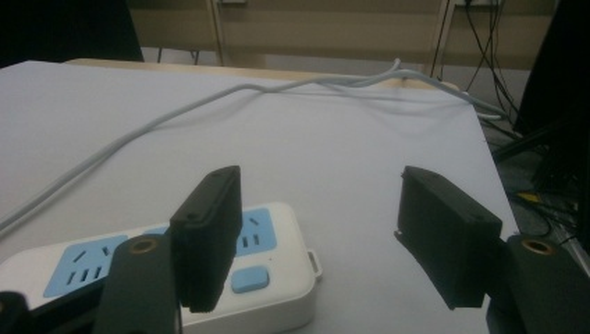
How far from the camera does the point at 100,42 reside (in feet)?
3.656

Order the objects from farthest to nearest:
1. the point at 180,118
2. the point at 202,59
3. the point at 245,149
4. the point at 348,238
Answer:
the point at 202,59, the point at 180,118, the point at 245,149, the point at 348,238

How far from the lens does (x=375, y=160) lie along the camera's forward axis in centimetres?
28.2

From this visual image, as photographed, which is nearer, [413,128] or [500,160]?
[413,128]

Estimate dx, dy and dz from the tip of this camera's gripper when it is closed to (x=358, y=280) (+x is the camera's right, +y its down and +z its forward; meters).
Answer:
(0.030, 0.062, 0.071)

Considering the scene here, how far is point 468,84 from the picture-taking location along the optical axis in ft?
5.367

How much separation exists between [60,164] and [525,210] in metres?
1.441

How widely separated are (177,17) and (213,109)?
154.5 cm

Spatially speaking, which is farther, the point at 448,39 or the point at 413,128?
the point at 448,39

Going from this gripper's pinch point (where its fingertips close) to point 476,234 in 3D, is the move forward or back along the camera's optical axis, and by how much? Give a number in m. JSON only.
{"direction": "back", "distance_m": 0.046}

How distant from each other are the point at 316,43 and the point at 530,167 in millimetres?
1189

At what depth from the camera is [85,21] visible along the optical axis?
1054 millimetres

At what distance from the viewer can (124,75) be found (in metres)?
0.494

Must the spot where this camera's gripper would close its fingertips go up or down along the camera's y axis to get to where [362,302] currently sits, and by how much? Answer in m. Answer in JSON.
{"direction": "down", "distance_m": 0.071}

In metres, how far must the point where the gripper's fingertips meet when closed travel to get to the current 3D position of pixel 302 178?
0.151

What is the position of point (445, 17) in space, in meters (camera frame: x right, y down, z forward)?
(0.730, -0.721, 1.448)

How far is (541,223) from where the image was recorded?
1.114 m

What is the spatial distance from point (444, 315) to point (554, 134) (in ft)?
4.440

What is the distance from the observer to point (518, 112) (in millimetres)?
1413

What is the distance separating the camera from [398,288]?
0.585ft

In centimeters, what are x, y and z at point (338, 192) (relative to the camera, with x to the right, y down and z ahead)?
(3.6, 2.1, 24.8)

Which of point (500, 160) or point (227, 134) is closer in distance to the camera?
point (227, 134)

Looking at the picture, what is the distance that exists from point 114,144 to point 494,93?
1.872 meters

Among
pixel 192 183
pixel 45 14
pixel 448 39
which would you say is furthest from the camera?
pixel 448 39

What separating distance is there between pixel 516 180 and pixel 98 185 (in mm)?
1536

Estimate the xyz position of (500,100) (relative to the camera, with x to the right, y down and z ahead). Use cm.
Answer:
(112.4, -36.0, 164.1)

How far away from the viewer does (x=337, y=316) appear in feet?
0.543
